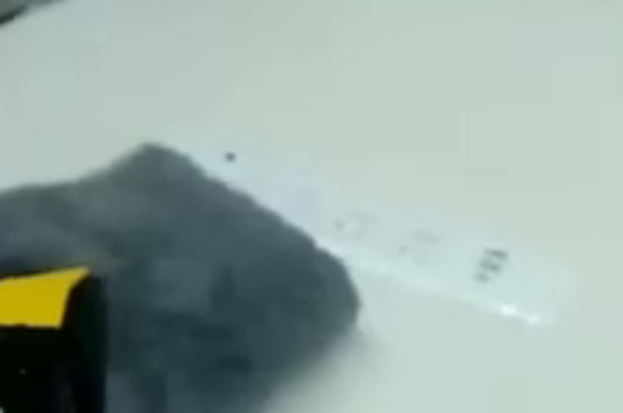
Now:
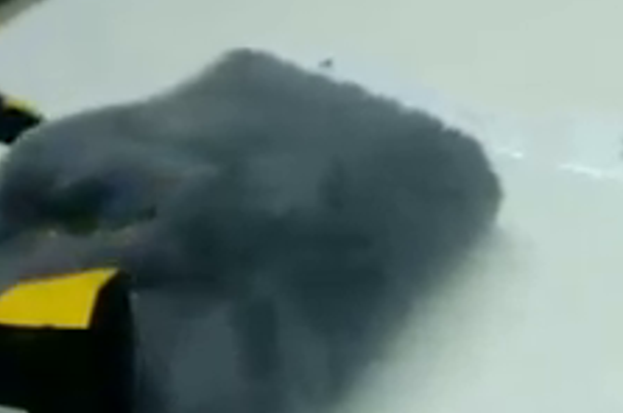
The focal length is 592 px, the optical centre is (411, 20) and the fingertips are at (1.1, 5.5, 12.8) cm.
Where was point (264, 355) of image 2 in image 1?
out of view
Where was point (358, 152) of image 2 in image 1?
[244, 261]
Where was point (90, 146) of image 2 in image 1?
[17, 226]
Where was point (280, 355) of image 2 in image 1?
out of view
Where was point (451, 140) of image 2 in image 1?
[321, 259]
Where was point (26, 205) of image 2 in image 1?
out of view
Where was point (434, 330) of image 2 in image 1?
out of view
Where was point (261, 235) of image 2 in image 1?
[158, 323]
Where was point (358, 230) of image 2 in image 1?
[236, 328]
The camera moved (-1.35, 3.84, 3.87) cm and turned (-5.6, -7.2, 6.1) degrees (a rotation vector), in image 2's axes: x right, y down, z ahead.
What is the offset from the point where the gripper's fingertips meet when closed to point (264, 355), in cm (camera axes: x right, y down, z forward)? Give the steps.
Match in image 1: out of view, so can't triangulate
Depth ≈ 14.8 cm
Right of the camera ≈ -4.3 cm
Down from the camera ≈ 9.7 cm
From the fingertips = (right, down, depth) - fingertips = (-4.3, 9.7, 14.8) - (1.1, 5.5, 12.8) = (-5.4, 4.2, 2.0) cm
Would the fingertips close on that exact spot? no
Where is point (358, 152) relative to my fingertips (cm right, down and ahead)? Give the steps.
Match in image 1: (244, 261)
Lens distortion: too large to triangulate
Depth ≈ 20.8 cm
Right of the camera = (x - centre x) × depth / focal length = (358 - 411) × 20.8 / 592 = -1.9 cm
Down from the camera = (y - centre y) × depth / focal length = (152 - 20) × 20.8 / 592 = 4.6 cm
From the fingertips = (right, down, depth) - fingertips = (-1.9, 4.6, 20.8) - (1.1, 5.5, 12.8) = (-3.0, -0.9, 8.0) cm
Would the fingertips close on that exact spot? no
